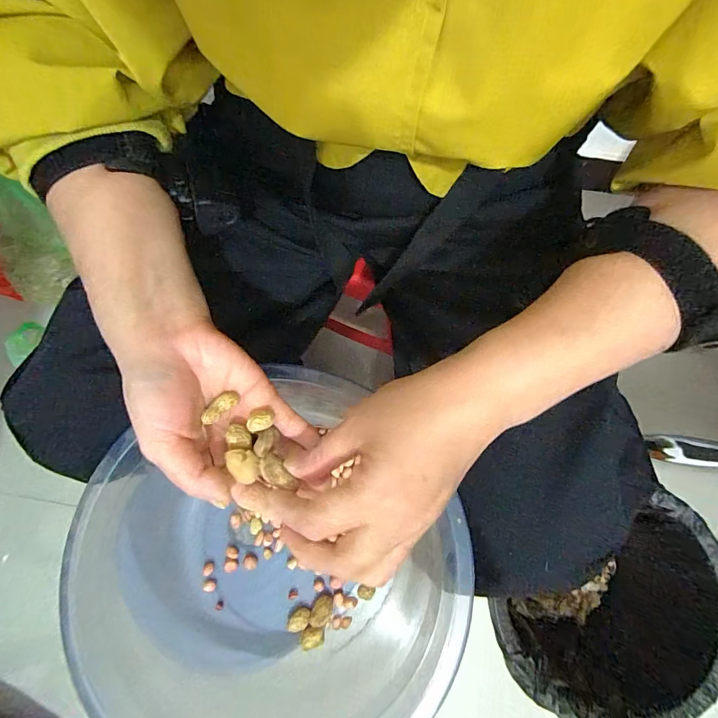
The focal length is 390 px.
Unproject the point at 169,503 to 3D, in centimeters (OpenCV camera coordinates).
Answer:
(-19.4, 14.8, 40.1)

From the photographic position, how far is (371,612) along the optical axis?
39.1 cm

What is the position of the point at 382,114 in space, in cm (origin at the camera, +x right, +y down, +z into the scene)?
(1.1, -11.4, 18.4)

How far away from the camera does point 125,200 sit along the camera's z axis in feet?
0.75

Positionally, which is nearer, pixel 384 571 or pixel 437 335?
pixel 384 571

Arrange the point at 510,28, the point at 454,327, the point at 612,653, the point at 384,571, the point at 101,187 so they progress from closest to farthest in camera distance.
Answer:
the point at 510,28 → the point at 384,571 → the point at 101,187 → the point at 454,327 → the point at 612,653

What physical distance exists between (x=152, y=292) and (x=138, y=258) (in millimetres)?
21

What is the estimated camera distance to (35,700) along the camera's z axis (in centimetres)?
76.2

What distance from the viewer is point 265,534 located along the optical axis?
1.326ft

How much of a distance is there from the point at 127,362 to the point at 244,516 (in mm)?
249

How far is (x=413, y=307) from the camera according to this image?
14.30 inches

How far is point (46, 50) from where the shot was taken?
0.20 meters

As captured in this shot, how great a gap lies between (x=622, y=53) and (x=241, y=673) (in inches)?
20.59

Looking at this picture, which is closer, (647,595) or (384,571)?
(384,571)

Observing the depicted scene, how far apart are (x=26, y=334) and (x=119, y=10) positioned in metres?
0.49

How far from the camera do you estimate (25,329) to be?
0.52 metres

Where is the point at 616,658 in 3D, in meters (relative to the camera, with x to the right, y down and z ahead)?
(0.297, 0.346, 0.453)

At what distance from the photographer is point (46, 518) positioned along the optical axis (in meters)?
0.90

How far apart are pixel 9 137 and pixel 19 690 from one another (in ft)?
3.41

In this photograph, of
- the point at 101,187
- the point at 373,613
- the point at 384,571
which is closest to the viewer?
the point at 384,571

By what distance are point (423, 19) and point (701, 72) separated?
10.6 cm

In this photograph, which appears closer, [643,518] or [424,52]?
[424,52]

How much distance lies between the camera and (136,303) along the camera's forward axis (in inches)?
8.82
